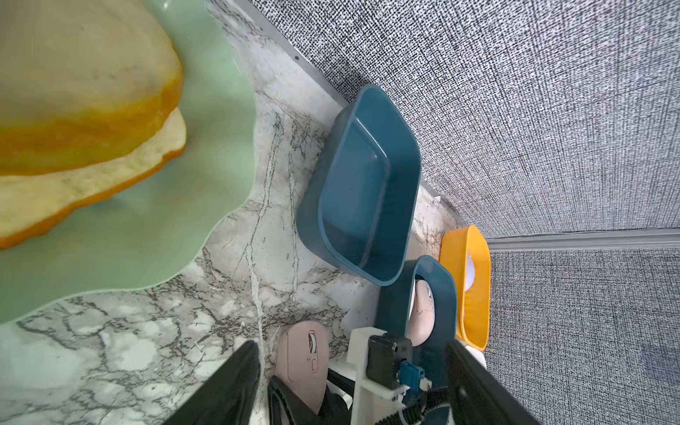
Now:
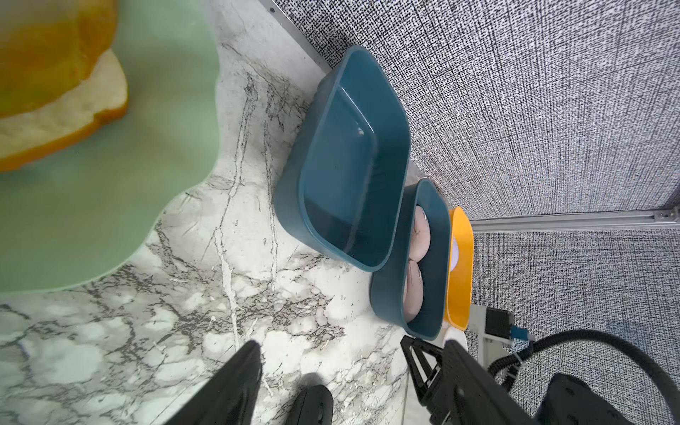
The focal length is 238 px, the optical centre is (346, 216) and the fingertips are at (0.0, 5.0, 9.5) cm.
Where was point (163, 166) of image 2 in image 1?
[211, 194]
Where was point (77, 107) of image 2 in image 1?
[152, 150]
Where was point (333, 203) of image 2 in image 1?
[349, 222]
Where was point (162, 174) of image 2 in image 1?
[211, 200]
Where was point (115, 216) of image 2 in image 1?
[175, 234]
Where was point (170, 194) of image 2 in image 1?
[218, 217]
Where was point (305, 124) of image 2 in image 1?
[324, 153]
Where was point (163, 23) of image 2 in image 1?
[215, 85]
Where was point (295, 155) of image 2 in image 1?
[315, 179]
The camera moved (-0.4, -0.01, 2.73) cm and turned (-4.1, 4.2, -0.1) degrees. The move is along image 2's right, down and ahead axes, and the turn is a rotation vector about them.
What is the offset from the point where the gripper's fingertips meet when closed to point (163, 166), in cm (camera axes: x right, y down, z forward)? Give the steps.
Match in image 1: (211, 194)
Lens distortion: small
Without the rotation = (211, 194) rotated by (4.1, -4.2, 0.1) degrees = (185, 175)
Parallax in x = 185 - 163 = 22 px
Pixels from centre = 185 - 346 = -161 px
Depth = (focal length * move right - pixels from centre * move ahead) / parallax = (238 * (-0.4) - (-161) * 2.73) / 22 = (-95.2 - (-439.53)) / 22 = 344.33 / 22 = 15.7 cm
Right of the camera: about -12.1 cm
Down from the camera: about -3.1 cm
Offset = (right, down, depth) - fingertips = (-12.1, -3.1, 15.7) - (0.0, 5.0, 9.5) = (-12.1, -8.1, 6.2) cm
Is that point where the fingertips would close? no
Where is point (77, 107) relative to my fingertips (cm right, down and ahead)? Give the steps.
Match in image 1: (152, 150)
Lens distortion: small
Without the rotation = (152, 150) rotated by (4.1, -4.2, 0.1) degrees = (116, 126)
Parallax in x = 116 - 77 = 39 px
Pixels from centre = 116 - 346 = -230 px
Depth = (focal length * move right - pixels from centre * move ahead) / parallax = (238 * (-0.4) - (-230) * 2.73) / 39 = (-95.2 - (-627.9)) / 39 = 532.7 / 39 = 13.7 cm
Right of the camera: about -15.5 cm
Down from the camera: about -5.9 cm
Offset = (right, down, depth) - fingertips = (-15.5, -5.9, 13.7) - (0.0, 5.0, 9.5) = (-15.5, -10.9, 4.2) cm
Is that point where the fingertips would close? no
